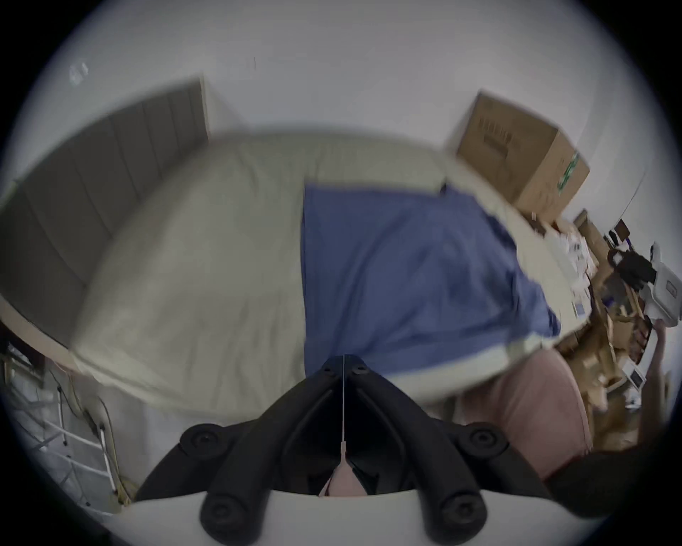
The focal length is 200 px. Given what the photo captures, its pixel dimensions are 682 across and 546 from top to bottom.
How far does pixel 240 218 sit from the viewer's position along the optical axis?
291mm

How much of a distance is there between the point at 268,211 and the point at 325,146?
0.276 metres

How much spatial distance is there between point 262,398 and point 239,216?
0.870 ft

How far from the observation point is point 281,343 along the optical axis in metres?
0.219

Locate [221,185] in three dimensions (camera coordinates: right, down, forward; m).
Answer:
(-0.229, -0.169, 0.319)

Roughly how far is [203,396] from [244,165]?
1.375 feet

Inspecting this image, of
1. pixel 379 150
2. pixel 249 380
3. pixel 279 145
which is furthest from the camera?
pixel 379 150

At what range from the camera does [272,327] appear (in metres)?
0.226

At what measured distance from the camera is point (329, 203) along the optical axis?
13.23 inches

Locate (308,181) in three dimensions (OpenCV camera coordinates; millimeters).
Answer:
(-64, -180, 363)

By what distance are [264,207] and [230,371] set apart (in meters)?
0.254

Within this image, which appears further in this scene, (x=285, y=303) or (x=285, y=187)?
(x=285, y=187)

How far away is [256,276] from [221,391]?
0.151 metres

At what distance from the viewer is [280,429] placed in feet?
0.172

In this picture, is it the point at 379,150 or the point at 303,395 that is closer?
the point at 303,395

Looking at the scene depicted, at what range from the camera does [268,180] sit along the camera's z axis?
13.56 inches

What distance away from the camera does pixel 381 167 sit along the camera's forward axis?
44.6 cm

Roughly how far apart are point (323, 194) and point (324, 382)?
0.326m

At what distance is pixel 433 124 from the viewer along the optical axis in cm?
93.0

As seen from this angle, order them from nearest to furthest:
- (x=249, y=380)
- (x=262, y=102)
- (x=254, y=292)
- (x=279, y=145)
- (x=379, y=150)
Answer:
(x=249, y=380) < (x=254, y=292) < (x=279, y=145) < (x=379, y=150) < (x=262, y=102)

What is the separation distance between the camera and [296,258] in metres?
0.276

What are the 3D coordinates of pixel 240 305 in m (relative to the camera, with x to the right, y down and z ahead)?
(-0.126, 0.039, 0.231)

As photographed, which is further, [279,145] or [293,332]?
[279,145]
